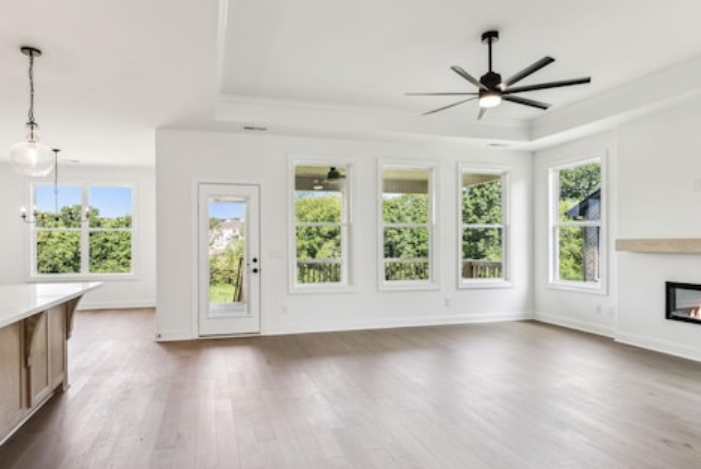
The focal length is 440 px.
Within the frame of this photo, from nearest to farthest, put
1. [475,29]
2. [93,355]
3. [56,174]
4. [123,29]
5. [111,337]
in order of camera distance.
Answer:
[123,29] < [475,29] < [93,355] < [111,337] < [56,174]

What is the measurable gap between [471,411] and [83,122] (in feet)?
17.6

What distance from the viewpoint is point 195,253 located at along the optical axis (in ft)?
18.6

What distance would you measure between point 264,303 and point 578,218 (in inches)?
184

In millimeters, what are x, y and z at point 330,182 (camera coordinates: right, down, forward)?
(-323, -767, 6552)

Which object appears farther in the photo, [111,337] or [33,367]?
[111,337]

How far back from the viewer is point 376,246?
6.55 meters

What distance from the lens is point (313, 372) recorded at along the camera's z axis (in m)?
4.25

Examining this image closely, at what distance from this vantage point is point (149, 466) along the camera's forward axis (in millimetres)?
2388

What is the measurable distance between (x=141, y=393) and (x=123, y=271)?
5.66 m

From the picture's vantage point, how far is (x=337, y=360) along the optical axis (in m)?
4.69

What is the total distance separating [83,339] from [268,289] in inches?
101

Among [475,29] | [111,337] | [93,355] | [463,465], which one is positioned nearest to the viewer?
[463,465]

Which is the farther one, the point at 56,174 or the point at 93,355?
the point at 56,174

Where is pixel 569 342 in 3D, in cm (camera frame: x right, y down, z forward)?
(269, 135, 572)

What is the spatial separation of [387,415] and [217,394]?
4.64ft

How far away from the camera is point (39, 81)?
12.7ft

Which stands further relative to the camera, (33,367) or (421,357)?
(421,357)

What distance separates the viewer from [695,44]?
173 inches

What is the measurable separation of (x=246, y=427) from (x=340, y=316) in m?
3.44

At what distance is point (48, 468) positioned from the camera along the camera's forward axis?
7.66 feet

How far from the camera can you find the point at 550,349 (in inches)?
209

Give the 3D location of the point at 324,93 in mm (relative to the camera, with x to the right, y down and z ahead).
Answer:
(-336, -1683, 5353)
